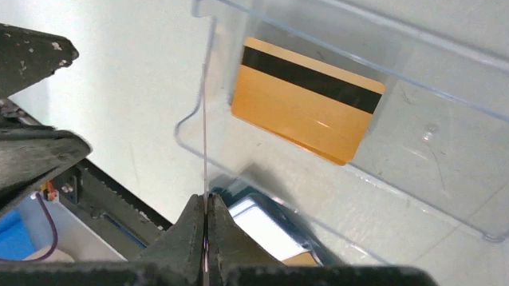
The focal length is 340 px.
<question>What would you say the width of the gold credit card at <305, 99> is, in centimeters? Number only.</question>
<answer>5.5</answer>
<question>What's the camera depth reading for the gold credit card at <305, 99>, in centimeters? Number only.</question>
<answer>20.8</answer>
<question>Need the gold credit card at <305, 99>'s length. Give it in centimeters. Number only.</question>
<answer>8.5</answer>
